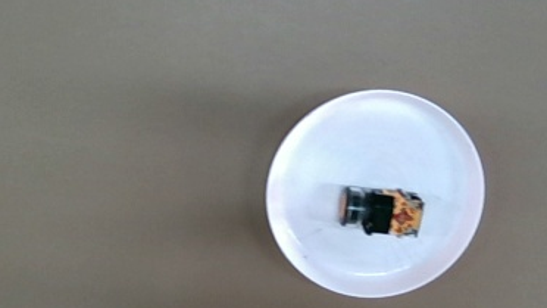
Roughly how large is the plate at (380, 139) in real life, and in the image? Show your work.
True size: about 18.5 cm
Opposite edges: (266, 193), (483, 193)
Size in pixels = 483 - 266 = 217 px
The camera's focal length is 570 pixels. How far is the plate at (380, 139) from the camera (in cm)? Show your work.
Distance from the camera = focal length * true size / size in pixels = 570 * 18.5 / 217 = 48.6 cm
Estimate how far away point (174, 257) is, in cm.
52.1
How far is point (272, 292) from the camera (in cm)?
53.0
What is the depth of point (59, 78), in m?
0.478
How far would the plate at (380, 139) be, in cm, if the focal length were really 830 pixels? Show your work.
Distance from the camera = focal length * true size / size in pixels = 830 * 18.5 / 217 = 70.8 cm
